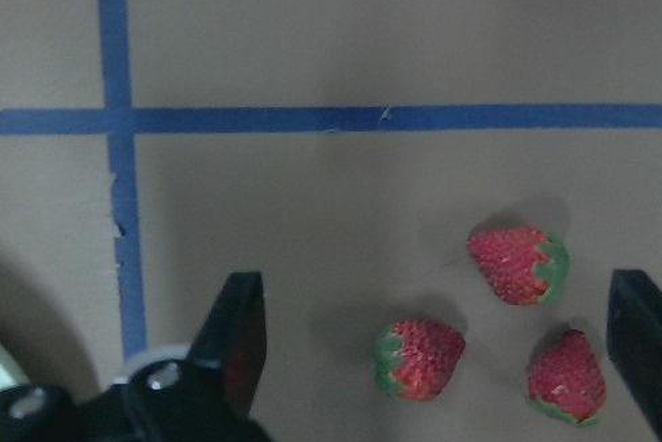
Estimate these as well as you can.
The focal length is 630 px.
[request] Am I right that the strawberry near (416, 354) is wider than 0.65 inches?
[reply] Yes
